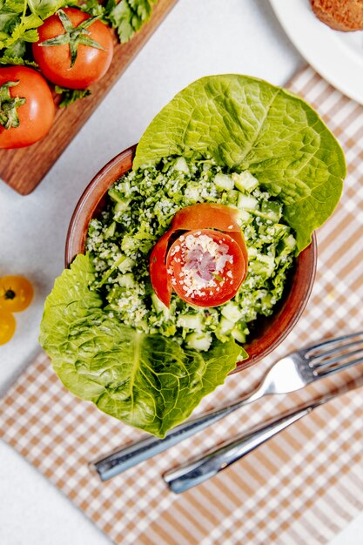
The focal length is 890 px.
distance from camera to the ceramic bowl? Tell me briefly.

It's 0.598m away.

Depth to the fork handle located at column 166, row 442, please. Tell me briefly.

0.660m.

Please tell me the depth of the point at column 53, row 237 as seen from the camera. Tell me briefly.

Approximately 0.680m.

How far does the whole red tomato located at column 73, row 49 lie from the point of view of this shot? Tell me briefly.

That's 0.599m.

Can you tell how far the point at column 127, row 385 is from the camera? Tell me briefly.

Approximately 0.592m.

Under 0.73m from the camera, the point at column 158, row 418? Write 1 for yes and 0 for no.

1

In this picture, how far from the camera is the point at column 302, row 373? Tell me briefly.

Estimated at 0.653m.

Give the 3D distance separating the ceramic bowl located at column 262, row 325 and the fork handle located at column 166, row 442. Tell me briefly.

approx 0.128m

